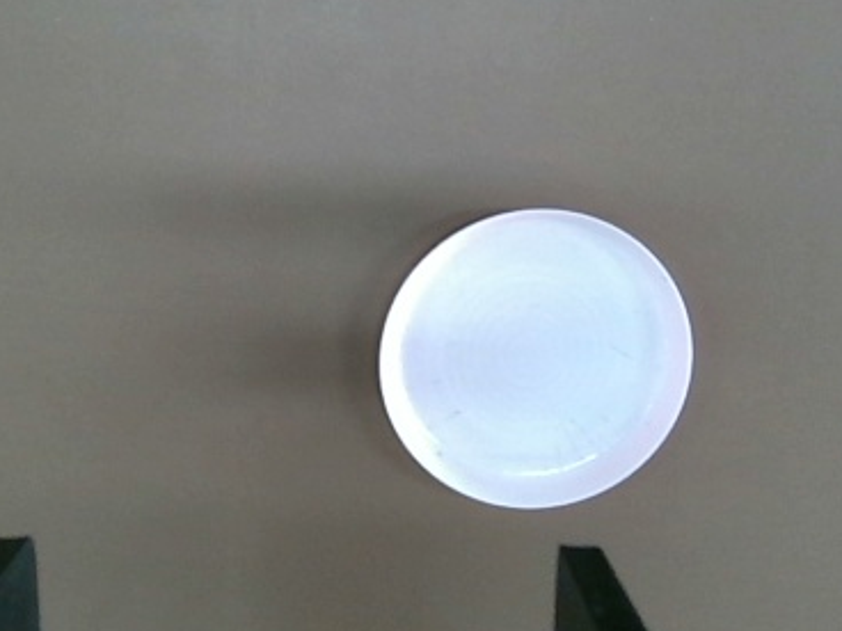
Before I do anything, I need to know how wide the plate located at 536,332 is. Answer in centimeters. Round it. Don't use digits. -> nineteen centimetres
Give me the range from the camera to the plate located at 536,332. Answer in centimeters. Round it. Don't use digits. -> fifty-three centimetres
